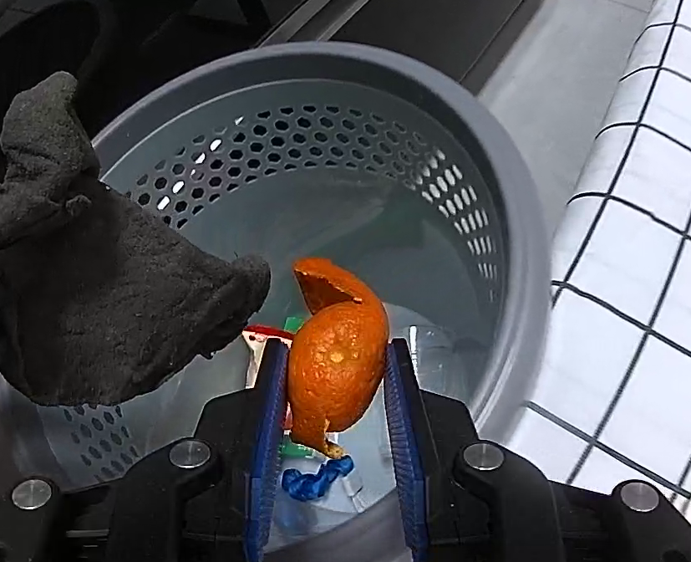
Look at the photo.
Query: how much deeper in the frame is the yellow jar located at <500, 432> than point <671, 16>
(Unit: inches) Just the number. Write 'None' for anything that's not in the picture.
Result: None
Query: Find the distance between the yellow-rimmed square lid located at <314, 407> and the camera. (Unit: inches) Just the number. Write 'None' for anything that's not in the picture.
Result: None
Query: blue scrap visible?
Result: Yes.
